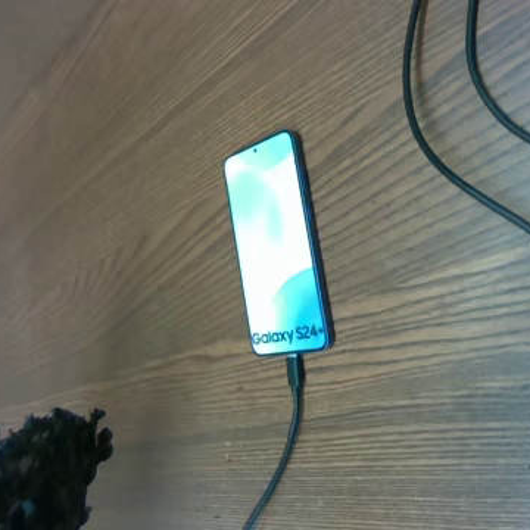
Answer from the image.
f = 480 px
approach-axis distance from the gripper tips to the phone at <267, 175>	0.278 m.
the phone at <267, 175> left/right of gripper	Left.
